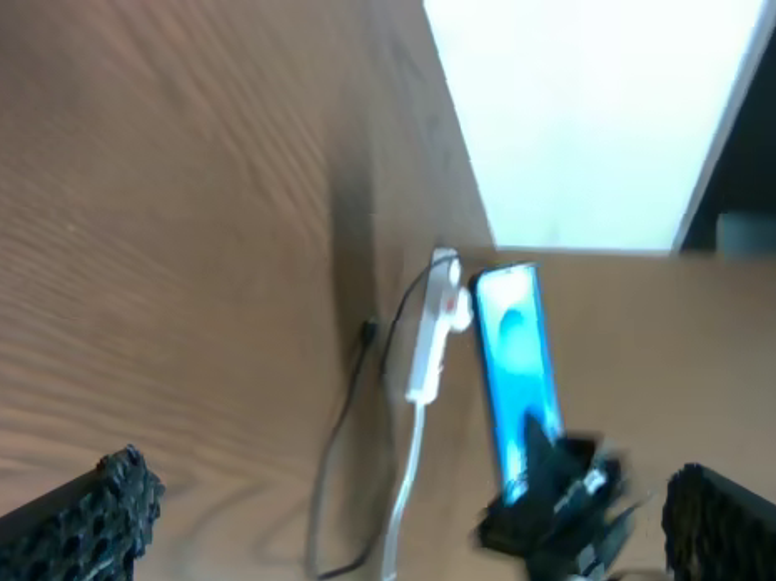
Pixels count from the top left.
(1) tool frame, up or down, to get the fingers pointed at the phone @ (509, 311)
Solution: down
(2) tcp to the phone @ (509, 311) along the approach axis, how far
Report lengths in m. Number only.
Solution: 0.25
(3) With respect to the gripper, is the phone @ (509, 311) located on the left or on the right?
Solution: right
